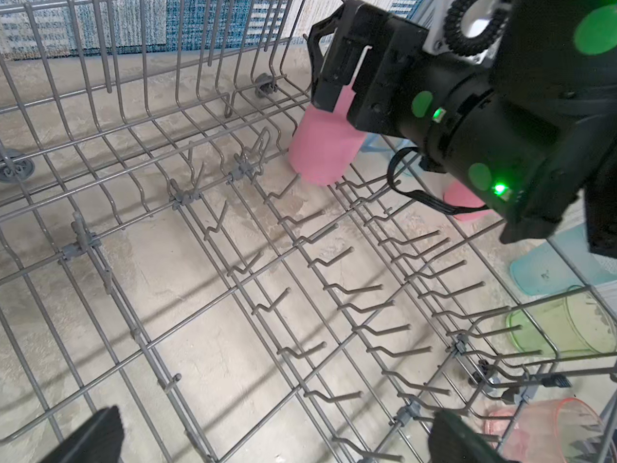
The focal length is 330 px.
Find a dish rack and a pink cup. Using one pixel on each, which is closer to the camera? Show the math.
Dish rack: pixel (149, 137), depth ≈ 40.5 cm
Pink cup: pixel (327, 141), depth ≈ 33.8 cm
Comparison: 33.8 < 40.5
Closer: pink cup
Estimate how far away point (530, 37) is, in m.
0.13
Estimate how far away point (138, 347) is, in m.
0.31
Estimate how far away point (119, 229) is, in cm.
33.8
